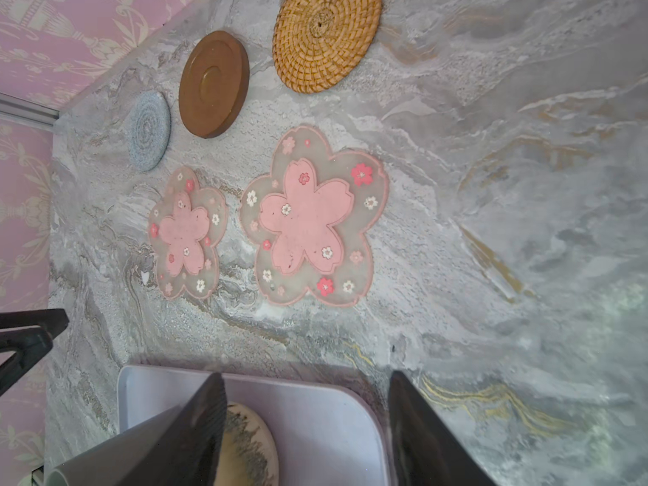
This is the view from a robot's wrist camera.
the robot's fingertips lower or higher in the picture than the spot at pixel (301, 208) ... Lower.
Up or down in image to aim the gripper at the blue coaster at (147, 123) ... Up.
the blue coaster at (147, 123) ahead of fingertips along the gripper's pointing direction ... 0.359 meters.
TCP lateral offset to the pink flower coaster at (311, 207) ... 0.010 meters right.
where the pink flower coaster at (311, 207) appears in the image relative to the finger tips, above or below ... Above.
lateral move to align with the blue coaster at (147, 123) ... 0.215 meters left.
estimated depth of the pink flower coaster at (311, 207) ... 0.253 meters.
